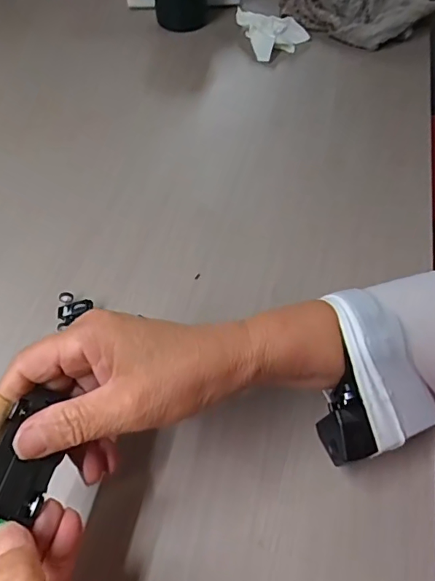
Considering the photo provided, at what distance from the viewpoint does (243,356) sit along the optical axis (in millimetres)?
266

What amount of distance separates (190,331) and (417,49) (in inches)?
22.92

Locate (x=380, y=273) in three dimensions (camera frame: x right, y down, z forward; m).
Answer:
(0.309, -0.033, 0.919)

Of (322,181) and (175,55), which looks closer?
(175,55)

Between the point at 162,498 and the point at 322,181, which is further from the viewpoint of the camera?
the point at 322,181

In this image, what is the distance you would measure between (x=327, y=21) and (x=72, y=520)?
637 mm

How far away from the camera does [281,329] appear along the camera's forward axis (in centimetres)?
27.8

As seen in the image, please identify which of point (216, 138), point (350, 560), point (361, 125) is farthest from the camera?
point (216, 138)

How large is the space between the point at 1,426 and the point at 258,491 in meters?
0.156

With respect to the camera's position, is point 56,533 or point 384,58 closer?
point 56,533

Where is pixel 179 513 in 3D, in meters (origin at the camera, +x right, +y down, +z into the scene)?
(-0.023, 0.135, 0.302)

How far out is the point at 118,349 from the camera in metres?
0.251

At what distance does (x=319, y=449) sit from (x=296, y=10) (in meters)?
0.569

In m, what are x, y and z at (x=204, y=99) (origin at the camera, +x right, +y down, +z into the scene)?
(-0.018, -0.267, 0.675)

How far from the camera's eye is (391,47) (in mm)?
615

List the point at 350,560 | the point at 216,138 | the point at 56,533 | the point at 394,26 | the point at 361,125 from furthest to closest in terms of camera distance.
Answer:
the point at 216,138 > the point at 361,125 > the point at 394,26 > the point at 350,560 > the point at 56,533

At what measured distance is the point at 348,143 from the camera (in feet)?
2.355

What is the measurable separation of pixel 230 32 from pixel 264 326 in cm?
50.5

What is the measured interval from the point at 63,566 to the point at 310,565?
13.8cm

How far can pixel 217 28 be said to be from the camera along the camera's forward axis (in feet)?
2.090

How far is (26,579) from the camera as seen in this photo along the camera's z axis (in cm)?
20.6

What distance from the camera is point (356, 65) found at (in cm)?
60.3

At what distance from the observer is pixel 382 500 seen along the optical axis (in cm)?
30.3
